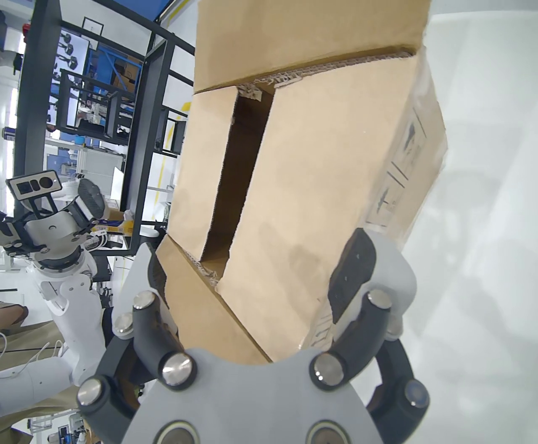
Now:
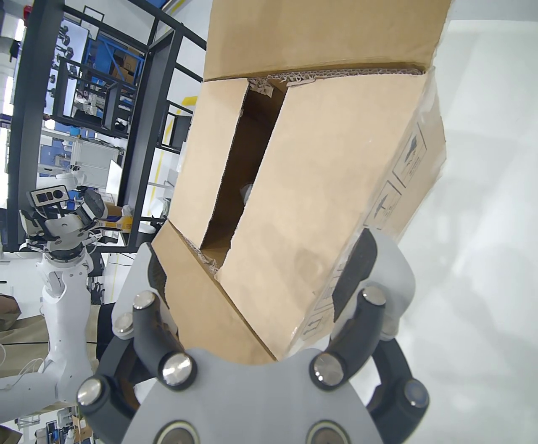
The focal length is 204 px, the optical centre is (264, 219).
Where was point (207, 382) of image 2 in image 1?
on the gripper
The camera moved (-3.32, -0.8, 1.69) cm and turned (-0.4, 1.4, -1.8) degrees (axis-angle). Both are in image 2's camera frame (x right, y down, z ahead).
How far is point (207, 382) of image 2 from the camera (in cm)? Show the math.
In image 1: it moves with the camera, so can't triangulate
Estimated depth ≈ 6.0 cm
